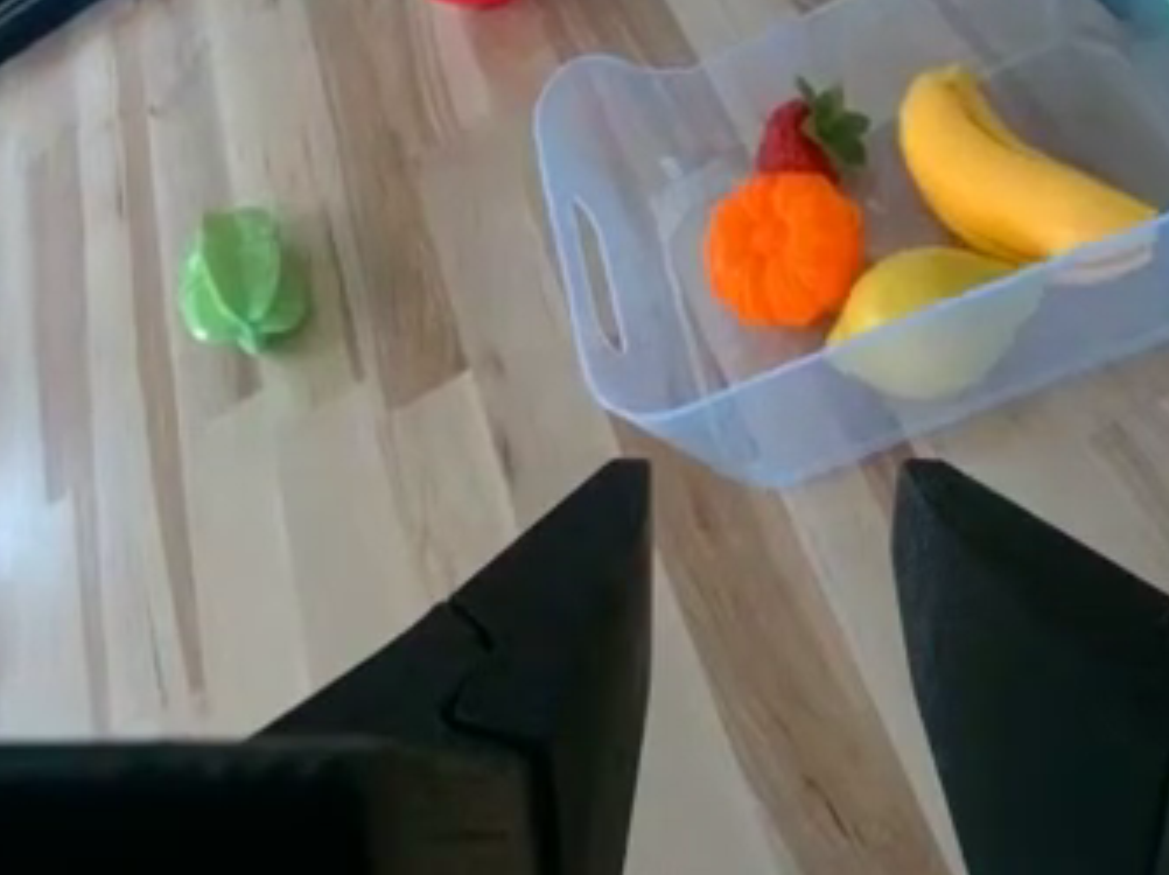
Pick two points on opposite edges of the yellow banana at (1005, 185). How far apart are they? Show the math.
Actual size ~ 3.5 cm
Edges: (963, 244), (1033, 149)
Apparent size = sqrt((1033 - 963)**2 + (244 - 149)**2) = 118 px
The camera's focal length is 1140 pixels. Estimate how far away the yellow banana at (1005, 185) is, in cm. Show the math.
Distance = focal length * actual size / apparent size = 1140 * 3.5 / 118 = 33.8 cm
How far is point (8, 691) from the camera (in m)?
0.44
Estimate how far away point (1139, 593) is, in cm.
7.8
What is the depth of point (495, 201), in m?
0.46
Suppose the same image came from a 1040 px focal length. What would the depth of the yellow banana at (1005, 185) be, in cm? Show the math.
Distance = focal length * actual size / apparent size = 1040 * 3.5 / 118 = 30.8 cm
